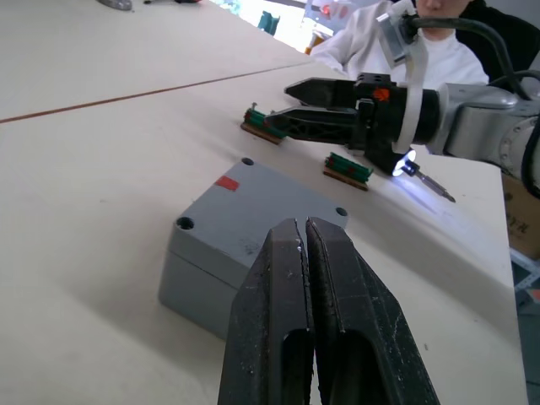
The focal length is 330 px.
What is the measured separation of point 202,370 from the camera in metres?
0.150

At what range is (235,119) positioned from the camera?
0.347 meters

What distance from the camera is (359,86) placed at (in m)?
0.285

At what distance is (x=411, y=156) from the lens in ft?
1.270

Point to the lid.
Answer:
(254, 207)

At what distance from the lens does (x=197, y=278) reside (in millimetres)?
149

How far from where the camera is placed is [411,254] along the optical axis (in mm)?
285

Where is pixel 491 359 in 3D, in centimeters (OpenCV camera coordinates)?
(15.5, 11.1, 22.8)

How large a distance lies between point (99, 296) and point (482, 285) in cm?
30.3

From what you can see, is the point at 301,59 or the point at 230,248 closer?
the point at 230,248

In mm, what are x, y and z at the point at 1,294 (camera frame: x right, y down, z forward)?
(-118, 41, 144)

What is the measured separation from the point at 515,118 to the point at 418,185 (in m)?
0.152

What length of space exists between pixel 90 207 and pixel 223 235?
0.100 meters

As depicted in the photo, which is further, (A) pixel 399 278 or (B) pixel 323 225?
(A) pixel 399 278

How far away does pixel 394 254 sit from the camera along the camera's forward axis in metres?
0.276

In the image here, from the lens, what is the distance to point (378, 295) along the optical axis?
2.60 inches

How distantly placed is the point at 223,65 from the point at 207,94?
0.109 meters

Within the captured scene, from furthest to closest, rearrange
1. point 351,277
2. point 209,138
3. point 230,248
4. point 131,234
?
1. point 209,138
2. point 131,234
3. point 230,248
4. point 351,277
